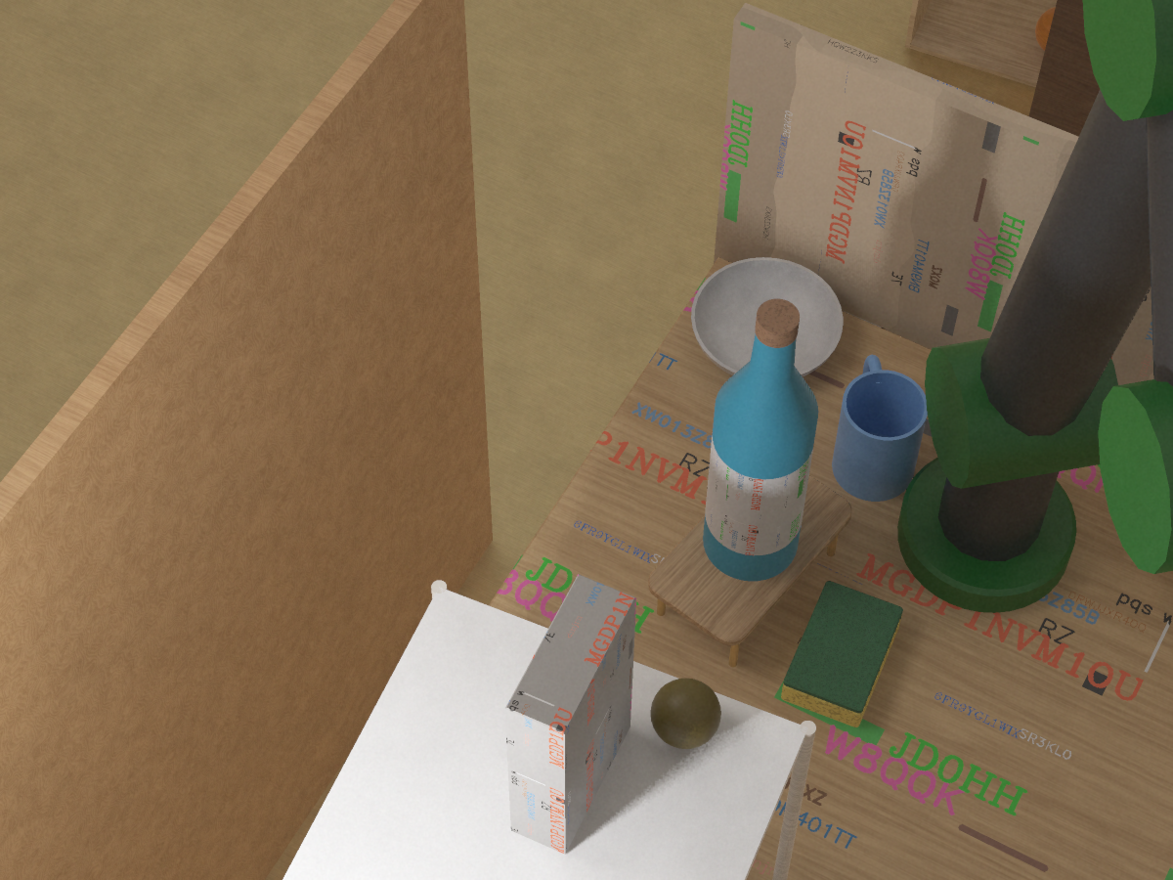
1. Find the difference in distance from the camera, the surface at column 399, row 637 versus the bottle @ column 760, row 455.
92 centimetres
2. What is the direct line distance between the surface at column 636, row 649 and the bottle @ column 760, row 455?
26 centimetres
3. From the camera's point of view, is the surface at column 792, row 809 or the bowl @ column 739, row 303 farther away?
the bowl @ column 739, row 303
